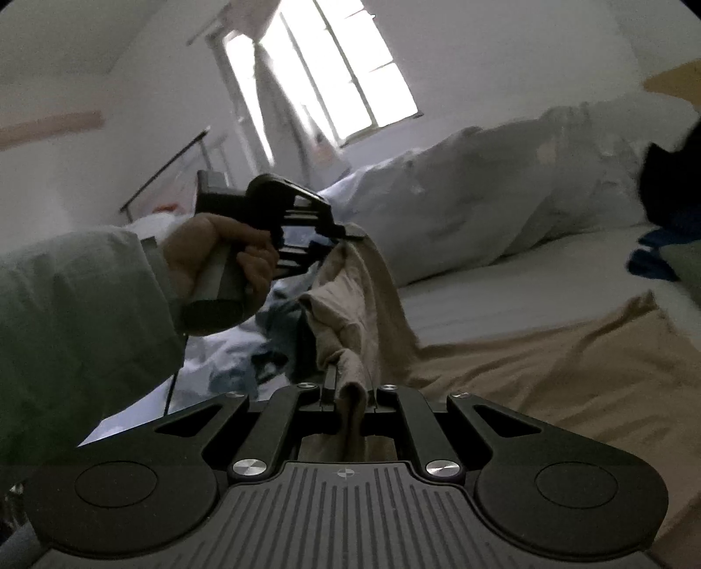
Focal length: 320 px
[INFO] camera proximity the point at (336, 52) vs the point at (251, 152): The point at (336, 52).
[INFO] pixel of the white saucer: No white saucer visible.
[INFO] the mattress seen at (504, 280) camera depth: 569 mm.
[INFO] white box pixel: White box not found.
